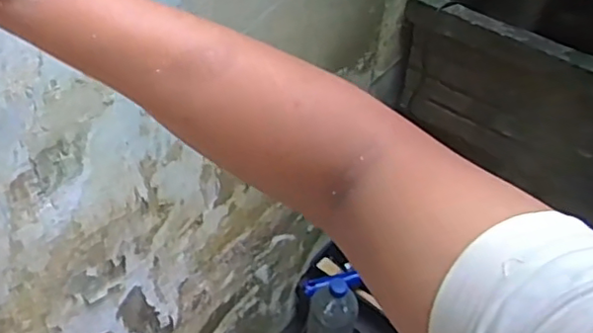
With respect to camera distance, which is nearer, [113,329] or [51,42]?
[51,42]

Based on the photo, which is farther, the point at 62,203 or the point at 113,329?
the point at 113,329

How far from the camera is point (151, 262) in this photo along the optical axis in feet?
2.690

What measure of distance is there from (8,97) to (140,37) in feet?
0.661

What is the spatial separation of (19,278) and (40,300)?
0.056 m

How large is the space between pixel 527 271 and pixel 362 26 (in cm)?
72.9

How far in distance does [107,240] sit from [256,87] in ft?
1.369

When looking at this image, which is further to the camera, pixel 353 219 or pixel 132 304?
pixel 132 304

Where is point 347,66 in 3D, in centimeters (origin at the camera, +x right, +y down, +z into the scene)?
(8.2, -16.6, 98.7)

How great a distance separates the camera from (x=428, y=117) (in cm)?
120.6

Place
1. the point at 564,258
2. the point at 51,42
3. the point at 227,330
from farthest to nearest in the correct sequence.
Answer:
the point at 227,330 > the point at 51,42 > the point at 564,258

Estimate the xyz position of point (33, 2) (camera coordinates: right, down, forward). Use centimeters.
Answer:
(-15.9, -9.9, 34.8)

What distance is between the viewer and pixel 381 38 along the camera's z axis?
1053 mm

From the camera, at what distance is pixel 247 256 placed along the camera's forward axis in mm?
1055

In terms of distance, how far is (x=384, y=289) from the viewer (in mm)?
362

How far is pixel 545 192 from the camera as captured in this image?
1.210 meters

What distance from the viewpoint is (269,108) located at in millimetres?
369

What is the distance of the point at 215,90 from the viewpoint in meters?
0.367

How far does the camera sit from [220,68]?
0.368 metres

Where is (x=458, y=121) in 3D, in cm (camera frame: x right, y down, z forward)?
(30.6, -9.0, 116.8)

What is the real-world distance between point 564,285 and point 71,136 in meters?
0.457

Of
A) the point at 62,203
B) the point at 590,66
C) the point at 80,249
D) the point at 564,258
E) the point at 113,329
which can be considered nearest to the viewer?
the point at 564,258
